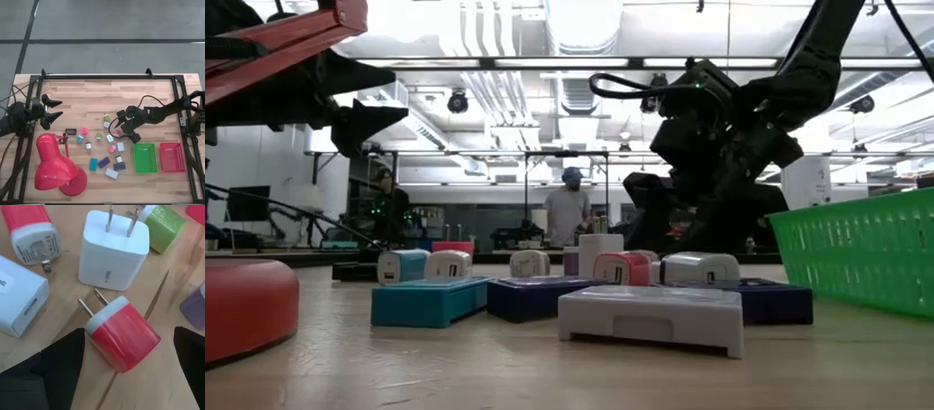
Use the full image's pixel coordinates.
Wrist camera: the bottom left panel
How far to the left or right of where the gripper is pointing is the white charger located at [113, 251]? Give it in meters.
0.013 to the left

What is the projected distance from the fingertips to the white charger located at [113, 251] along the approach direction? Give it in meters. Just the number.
0.016

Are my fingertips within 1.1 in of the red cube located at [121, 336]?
Yes

